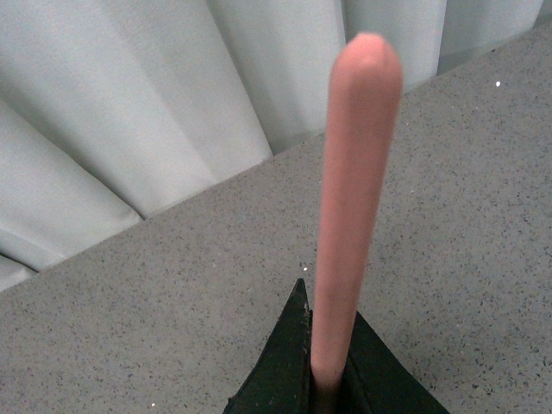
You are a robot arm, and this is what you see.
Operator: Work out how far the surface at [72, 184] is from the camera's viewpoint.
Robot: 319 millimeters.
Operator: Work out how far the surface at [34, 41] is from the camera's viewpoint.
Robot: 241 millimeters.
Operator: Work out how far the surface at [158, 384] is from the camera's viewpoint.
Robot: 290 millimeters.
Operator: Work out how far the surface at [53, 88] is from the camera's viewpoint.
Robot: 273 millimeters.
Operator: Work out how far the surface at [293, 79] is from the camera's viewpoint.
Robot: 352 millimeters.
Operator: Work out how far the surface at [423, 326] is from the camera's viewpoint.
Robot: 261 millimeters.
